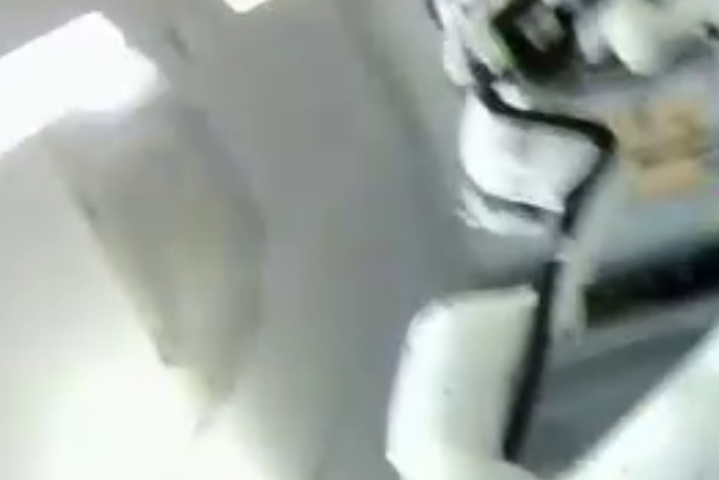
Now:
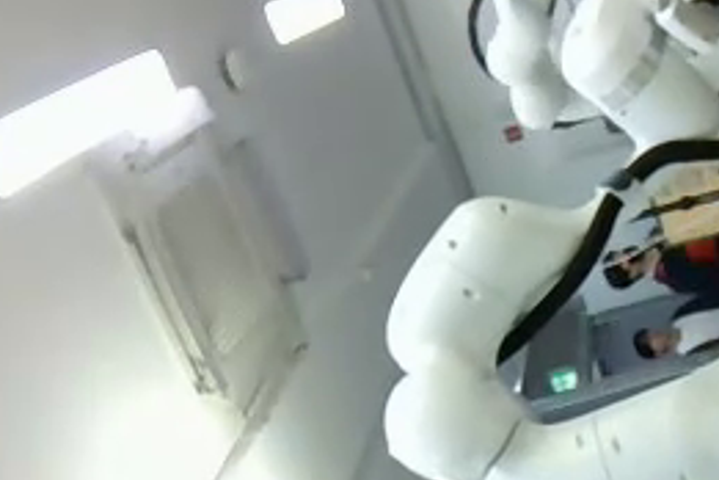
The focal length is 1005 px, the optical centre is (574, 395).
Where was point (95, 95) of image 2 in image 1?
[50, 69]
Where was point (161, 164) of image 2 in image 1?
[119, 136]
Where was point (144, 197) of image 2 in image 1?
[103, 171]
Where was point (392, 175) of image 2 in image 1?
[352, 141]
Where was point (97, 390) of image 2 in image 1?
[61, 368]
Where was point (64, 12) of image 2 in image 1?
out of view
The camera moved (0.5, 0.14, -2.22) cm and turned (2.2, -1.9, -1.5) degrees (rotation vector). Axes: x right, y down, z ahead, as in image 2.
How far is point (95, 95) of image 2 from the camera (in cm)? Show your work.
Match in image 1: (50, 69)
Lens distortion: too large to triangulate
Estimated depth ≈ 254.4 cm
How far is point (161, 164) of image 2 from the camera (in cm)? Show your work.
Match in image 1: (119, 136)
Lens distortion: too large to triangulate
Estimated depth ≈ 281.8 cm
